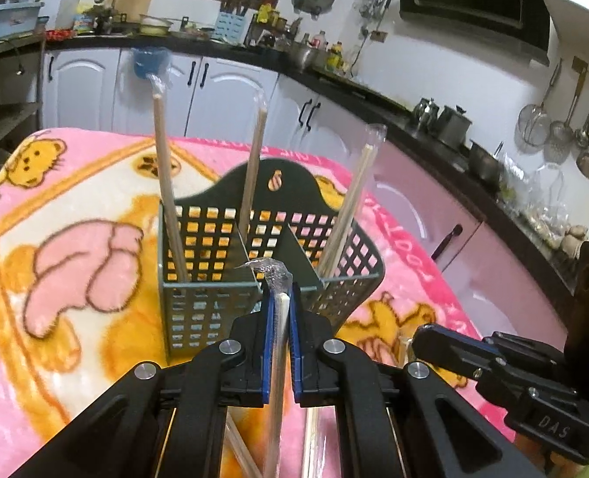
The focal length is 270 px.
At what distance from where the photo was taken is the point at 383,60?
4.242ft

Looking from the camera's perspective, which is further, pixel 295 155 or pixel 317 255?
pixel 295 155

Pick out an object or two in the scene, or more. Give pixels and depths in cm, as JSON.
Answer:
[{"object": "caddy", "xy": [215, 285], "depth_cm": 15.8}]

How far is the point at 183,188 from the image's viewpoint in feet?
1.300

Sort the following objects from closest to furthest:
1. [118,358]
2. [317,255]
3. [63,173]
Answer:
[118,358]
[317,255]
[63,173]

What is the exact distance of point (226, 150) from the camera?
55.0 centimetres

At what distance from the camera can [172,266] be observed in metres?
0.221

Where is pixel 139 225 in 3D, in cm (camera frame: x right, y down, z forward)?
(-19.7, -1.6, 30.5)

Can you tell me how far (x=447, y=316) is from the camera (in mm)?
385

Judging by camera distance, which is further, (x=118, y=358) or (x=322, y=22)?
(x=322, y=22)

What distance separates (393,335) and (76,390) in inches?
14.03

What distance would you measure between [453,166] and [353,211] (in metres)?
0.377

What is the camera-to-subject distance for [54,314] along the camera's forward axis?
0.175 meters

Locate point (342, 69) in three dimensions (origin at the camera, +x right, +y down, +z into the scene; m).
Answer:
(0.322, -1.072, 1.460)

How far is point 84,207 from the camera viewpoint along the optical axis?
28.7 cm

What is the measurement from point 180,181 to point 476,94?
1.212 meters

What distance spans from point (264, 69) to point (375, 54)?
29.01 inches

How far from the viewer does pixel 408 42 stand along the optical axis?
1.122 m
